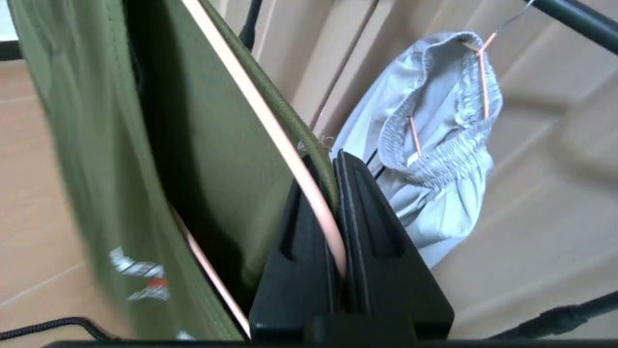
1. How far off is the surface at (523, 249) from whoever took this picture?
It's about 28.0 in away.
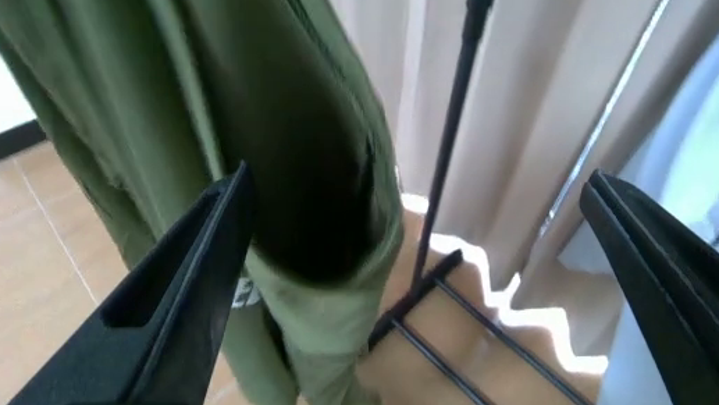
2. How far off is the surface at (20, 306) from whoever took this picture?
It's about 45.0 in away.
